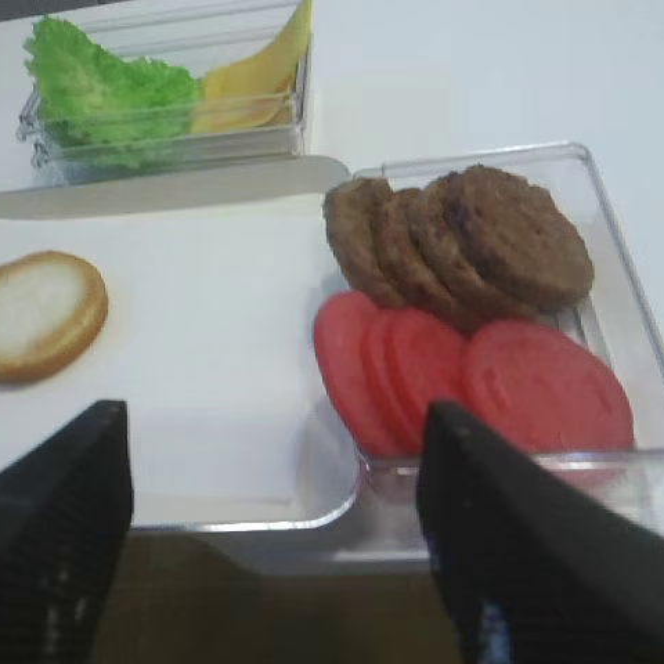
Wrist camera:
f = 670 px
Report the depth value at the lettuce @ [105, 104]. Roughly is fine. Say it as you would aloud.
Fifty-one centimetres.

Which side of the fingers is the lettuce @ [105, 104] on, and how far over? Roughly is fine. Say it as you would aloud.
Twelve centimetres to the left.

